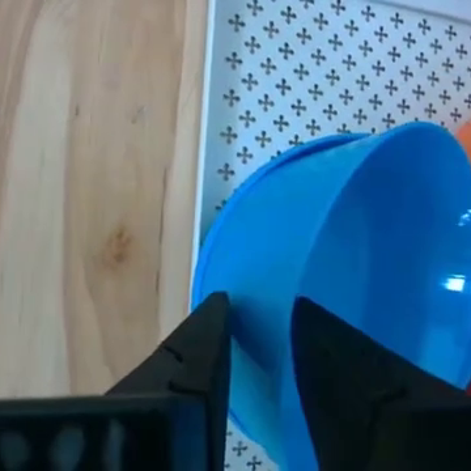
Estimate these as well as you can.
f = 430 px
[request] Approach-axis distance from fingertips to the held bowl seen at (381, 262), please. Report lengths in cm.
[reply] Measured along the approach axis, the fingertips are short of the held bowl seen at (381, 262) by 5.6 cm.
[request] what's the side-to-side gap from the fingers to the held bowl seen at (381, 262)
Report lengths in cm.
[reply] To line the gripper up with the held bowl seen at (381, 262), it needs to move 5.0 cm right.
